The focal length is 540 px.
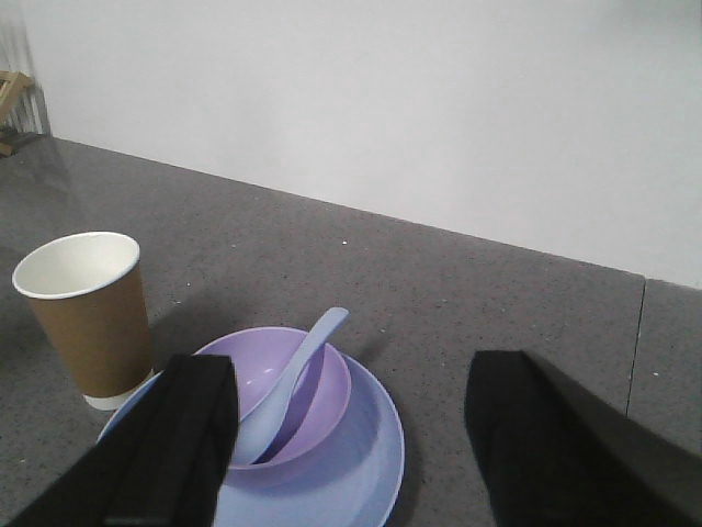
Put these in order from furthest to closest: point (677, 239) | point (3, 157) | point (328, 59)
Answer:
point (3, 157)
point (328, 59)
point (677, 239)

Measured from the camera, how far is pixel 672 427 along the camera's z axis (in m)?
0.44

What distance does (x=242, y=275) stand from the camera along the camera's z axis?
0.63 metres

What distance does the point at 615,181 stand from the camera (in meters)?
0.58

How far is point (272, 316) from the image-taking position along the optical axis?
564 mm

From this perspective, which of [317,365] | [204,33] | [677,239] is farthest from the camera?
[204,33]

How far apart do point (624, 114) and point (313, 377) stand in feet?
1.31

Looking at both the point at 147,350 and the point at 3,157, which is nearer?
the point at 147,350

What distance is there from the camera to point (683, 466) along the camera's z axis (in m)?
0.07

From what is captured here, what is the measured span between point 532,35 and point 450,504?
0.44m

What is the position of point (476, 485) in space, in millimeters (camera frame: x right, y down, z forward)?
(91, 175, 397)

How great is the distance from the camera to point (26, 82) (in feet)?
3.14

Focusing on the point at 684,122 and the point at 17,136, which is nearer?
the point at 684,122

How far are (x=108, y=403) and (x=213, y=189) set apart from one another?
1.376ft

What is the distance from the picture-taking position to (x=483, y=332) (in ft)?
1.76

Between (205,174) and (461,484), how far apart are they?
63.2 cm

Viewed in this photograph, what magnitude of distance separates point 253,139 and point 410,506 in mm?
559

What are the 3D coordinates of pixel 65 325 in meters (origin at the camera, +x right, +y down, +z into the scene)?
(-0.210, 0.059, 0.401)

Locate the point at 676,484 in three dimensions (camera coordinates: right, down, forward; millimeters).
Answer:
(40, 29, 67)

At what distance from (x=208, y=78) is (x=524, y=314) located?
0.53m

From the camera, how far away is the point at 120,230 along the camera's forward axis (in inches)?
28.36

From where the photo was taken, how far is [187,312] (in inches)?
22.59

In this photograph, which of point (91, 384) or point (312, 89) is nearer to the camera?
point (91, 384)
